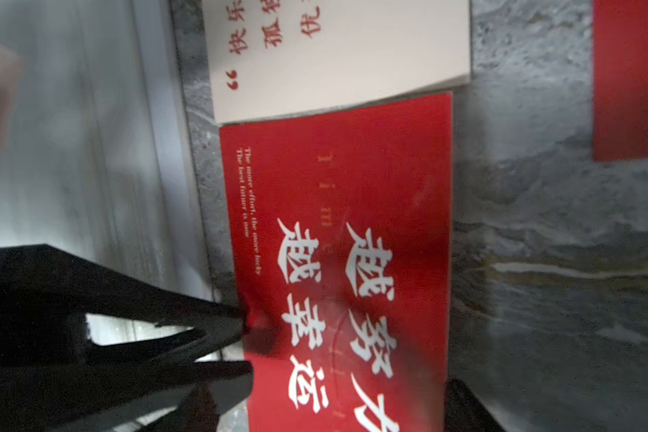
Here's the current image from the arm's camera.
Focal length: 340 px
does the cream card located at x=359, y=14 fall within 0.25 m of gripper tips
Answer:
yes
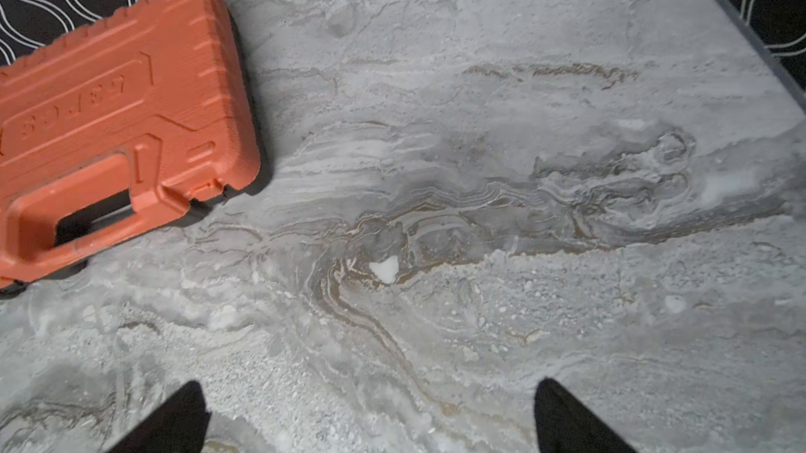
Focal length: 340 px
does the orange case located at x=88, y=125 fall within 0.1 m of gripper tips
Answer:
no
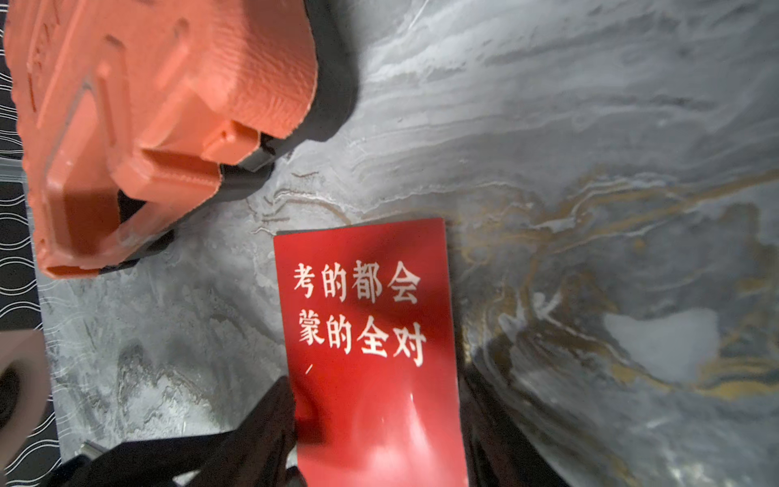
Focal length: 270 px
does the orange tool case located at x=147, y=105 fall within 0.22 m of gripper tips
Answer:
yes
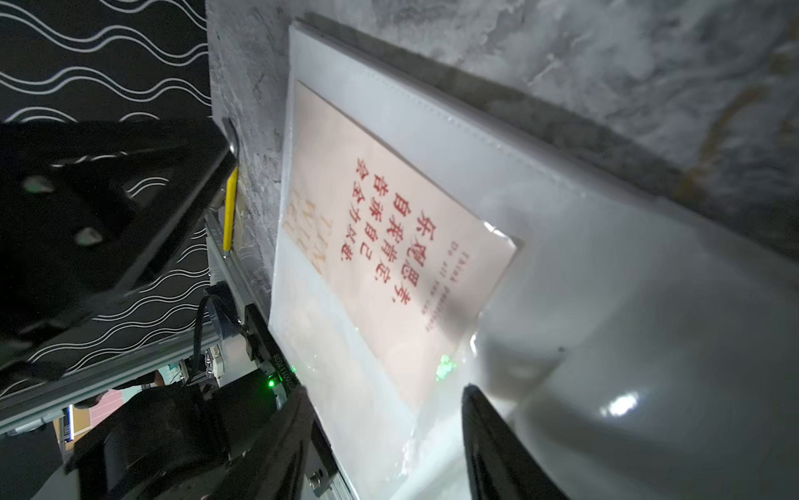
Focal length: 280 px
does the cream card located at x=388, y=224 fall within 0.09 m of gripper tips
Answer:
yes
